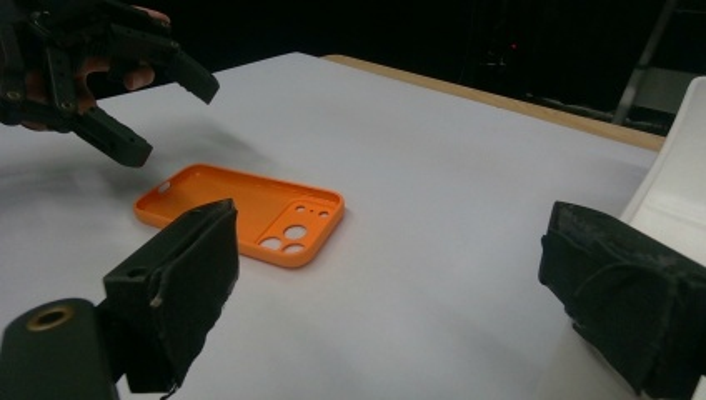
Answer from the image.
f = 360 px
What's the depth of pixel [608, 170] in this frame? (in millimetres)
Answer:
323
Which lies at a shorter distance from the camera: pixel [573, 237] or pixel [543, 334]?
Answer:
pixel [573, 237]
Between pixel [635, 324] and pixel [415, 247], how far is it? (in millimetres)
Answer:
184
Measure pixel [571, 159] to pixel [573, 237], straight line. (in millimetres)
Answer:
312
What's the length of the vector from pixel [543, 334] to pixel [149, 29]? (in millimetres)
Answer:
341
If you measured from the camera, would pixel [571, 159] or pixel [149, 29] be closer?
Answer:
pixel [149, 29]
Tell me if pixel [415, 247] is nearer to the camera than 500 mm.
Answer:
yes
